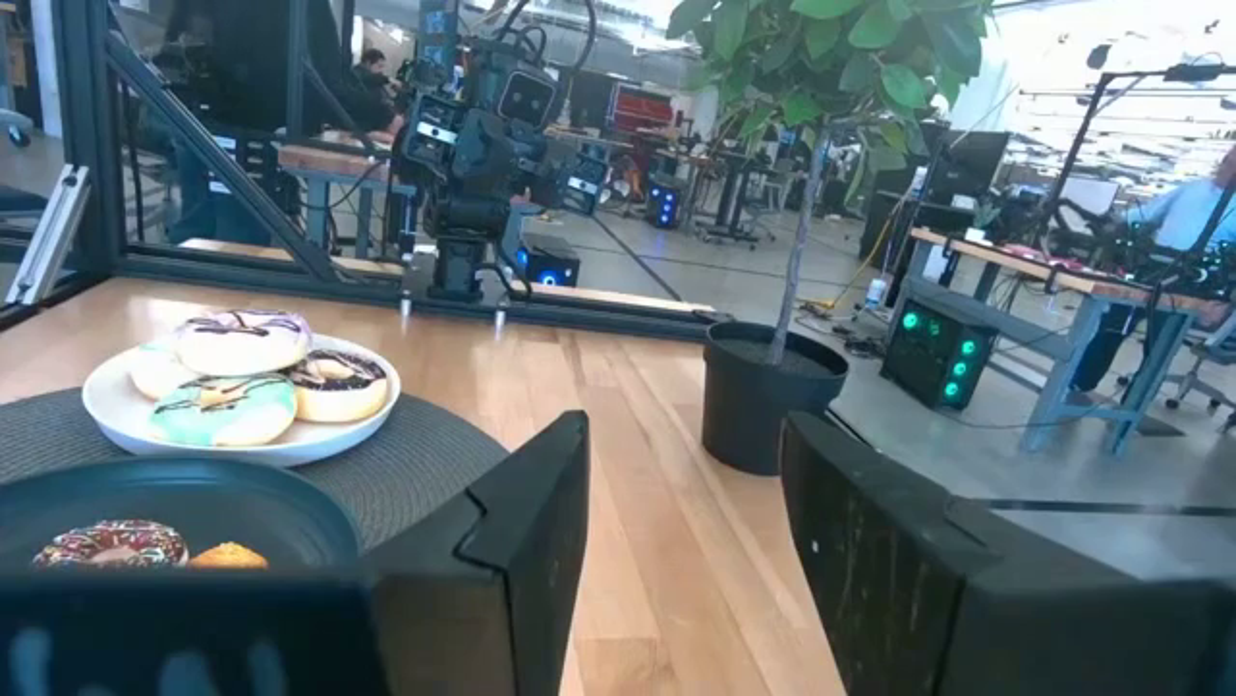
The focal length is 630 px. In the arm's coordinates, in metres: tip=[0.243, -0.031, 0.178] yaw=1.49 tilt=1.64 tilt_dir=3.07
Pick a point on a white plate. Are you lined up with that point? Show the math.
White plate: pixel (315, 441)
Where the gripper would land, going straight down: below the image
Offset right in the image ≈ -0.171 m
Offset up in the image ≈ 0.255 m
Image right, in the arm's axes = (cos(yaw), sin(yaw)) = (cos(1.49), sin(1.49)) = (0.081, 0.997)
Image up, in the arm's axes = (-sin(yaw), cos(yaw)) = (-0.997, 0.081)
Move = offset right × image right + offset up × image up = -0.171 × (0.081, 0.997) + 0.255 × (-0.997, 0.081) = (-0.268, -0.150) m
Goal = tip + move = (0.243, -0.031) + (-0.268, -0.150) = (-0.025, -0.181) m
Distance to move = √((-0.268)² + (-0.150)²) = 0.307 m
Lined up (within 0.02 m)? 0.307 ≥ 0.02, so no
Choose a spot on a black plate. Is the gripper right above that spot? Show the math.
Black plate: pixel (228, 501)
Where the gripper would land, going straight down: below the image
Offset right in the image ≈ -0.190 m
Offset up in the image ≈ 0.195 m
Image right, in the arm's axes = (cos(yaw), sin(yaw)) = (cos(1.49), sin(1.49)) = (0.081, 0.997)
Image up, in the arm's axes = (-sin(yaw), cos(yaw)) = (-0.997, 0.081)
Move = offset right × image right + offset up × image up = -0.190 × (0.081, 0.997) + 0.195 × (-0.997, 0.081) = (-0.210, -0.174) m
Goal = tip + move = (0.243, -0.031) + (-0.210, -0.174) = (0.033, -0.205) m
Distance to move = √((-0.210)² + (-0.174)²) = 0.273 m
Lined up (within 0.02 m)? 0.273 ≥ 0.02, so no
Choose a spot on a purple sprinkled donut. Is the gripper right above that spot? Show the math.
Purple sprinkled donut: pixel (118, 542)
Where the gripper would land, going straight down: below the image
Offset right in the image ≈ -0.191 m
Offset up in the image ≈ 0.122 m
Image right, in the arm's axes = (cos(yaw), sin(yaw)) = (cos(1.49), sin(1.49)) = (0.081, 0.997)
Image up, in the arm's axes = (-sin(yaw), cos(yaw)) = (-0.997, 0.081)
Move = offset right × image right + offset up × image up = -0.191 × (0.081, 0.997) + 0.122 × (-0.997, 0.081) = (-0.137, -0.181) m
Goal = tip + move = (0.243, -0.031) + (-0.137, -0.181) = (0.106, -0.212) m
Distance to move = √((-0.137)² + (-0.181)²) = 0.227 m
Lined up (within 0.02 m)? 0.227 ≥ 0.02, so no
